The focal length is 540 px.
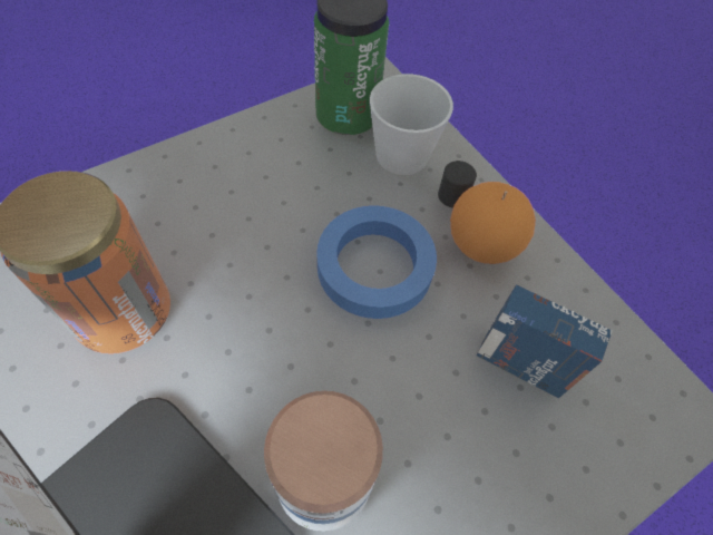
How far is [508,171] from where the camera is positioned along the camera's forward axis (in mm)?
1474

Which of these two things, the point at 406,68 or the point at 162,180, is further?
the point at 406,68

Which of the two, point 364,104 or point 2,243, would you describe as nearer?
point 2,243

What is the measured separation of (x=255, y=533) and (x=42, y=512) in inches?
6.83

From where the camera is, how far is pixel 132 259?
40.0 cm

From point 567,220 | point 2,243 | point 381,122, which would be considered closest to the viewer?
point 2,243

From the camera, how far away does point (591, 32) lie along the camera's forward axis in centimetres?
181.1

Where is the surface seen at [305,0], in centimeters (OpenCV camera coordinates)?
(-17.0, -89.7, 182.6)

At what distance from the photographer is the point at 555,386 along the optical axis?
45.9cm

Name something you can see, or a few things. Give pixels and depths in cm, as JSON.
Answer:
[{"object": "box", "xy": [544, 342], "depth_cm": 41.8}, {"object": "cylinder", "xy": [456, 182], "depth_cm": 54.5}, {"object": "jar", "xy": [84, 260], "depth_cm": 36.1}, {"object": "can", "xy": [323, 458], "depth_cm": 33.1}]

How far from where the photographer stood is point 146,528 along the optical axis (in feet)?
1.30

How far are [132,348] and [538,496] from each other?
1.175 feet

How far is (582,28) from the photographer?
1.82 meters

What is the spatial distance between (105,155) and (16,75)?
438 millimetres

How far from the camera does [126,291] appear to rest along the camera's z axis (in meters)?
0.41

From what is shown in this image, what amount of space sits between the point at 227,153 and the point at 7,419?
328 mm

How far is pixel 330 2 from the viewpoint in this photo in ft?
1.69

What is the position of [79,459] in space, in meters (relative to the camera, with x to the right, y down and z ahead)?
(-0.213, 0.148, 0.418)
